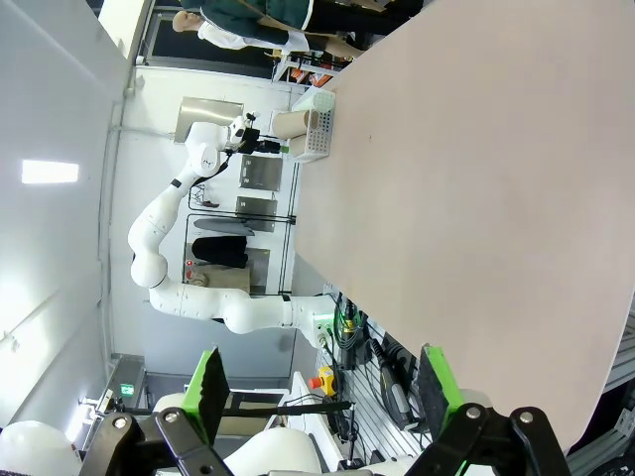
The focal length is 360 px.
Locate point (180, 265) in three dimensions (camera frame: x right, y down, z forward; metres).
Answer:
(-1.718, 0.178, 4.222)

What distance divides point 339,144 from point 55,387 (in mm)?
3023

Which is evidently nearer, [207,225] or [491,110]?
[491,110]

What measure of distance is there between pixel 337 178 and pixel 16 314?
7.616ft

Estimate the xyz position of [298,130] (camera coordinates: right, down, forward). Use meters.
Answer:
(-0.061, -0.354, 1.015)

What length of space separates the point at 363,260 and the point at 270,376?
4341mm

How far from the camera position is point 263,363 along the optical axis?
4611 mm

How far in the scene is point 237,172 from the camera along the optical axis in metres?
4.28

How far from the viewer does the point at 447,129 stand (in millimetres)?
488

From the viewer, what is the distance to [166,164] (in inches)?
155.71

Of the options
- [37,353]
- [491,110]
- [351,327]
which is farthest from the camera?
[37,353]

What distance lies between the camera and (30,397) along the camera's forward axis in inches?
72.60

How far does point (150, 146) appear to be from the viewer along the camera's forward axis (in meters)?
3.86

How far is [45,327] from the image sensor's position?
219.0cm

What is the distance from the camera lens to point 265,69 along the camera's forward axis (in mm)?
4251

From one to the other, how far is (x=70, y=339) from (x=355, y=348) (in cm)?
302.4

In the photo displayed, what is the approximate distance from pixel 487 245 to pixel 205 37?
8.059 ft

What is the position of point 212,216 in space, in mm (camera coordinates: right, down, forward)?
(-1299, -419, 4257)

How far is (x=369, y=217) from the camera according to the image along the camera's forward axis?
28.79 inches

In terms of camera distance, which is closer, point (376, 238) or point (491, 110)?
point (491, 110)

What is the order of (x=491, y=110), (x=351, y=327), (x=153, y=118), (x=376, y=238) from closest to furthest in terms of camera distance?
(x=491, y=110)
(x=376, y=238)
(x=351, y=327)
(x=153, y=118)

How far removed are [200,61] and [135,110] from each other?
103.9cm

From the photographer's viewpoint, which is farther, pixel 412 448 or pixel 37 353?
pixel 37 353
